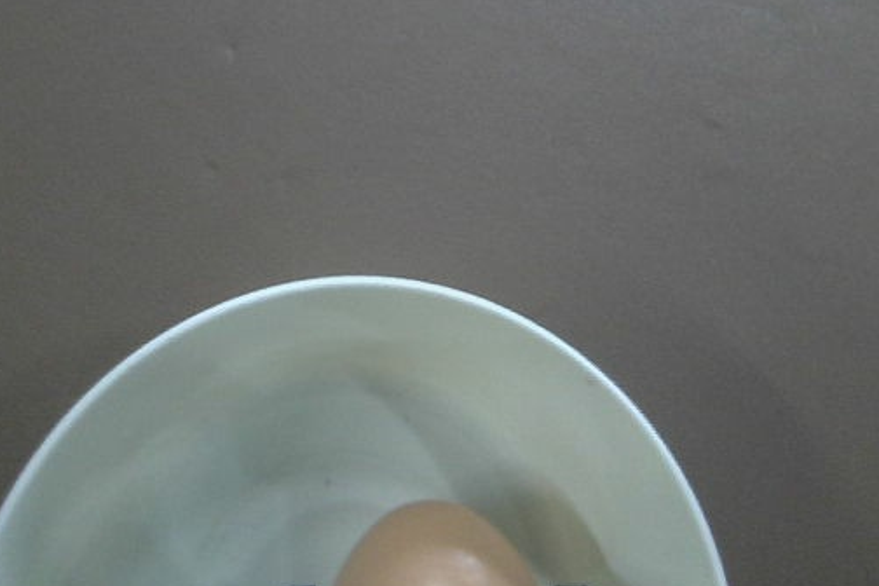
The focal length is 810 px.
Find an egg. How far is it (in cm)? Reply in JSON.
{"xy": [431, 555], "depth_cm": 15.3}
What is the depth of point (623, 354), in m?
0.192
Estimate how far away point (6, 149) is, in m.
0.183
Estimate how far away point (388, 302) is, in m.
0.146
